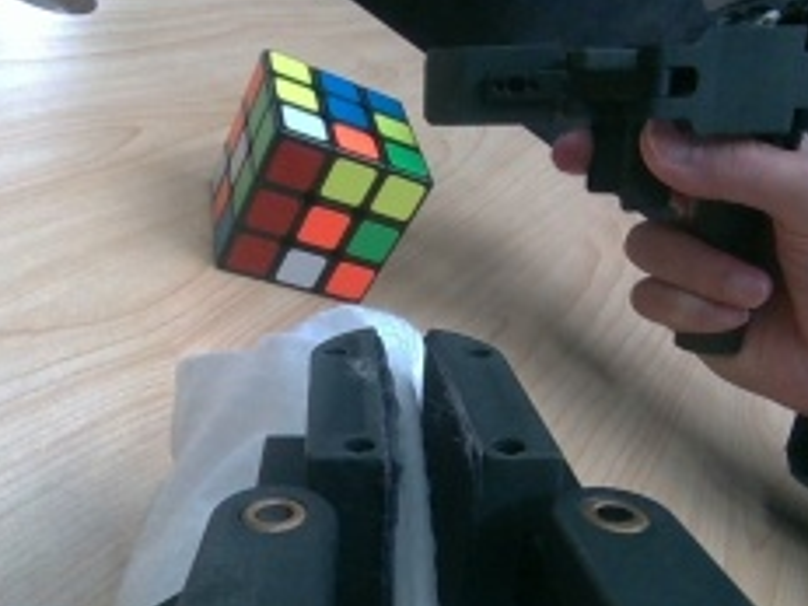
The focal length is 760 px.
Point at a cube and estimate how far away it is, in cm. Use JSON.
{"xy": [320, 187], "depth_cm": 24.4}
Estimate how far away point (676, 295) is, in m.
0.273
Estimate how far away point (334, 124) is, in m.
0.244
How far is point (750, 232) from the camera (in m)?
0.258
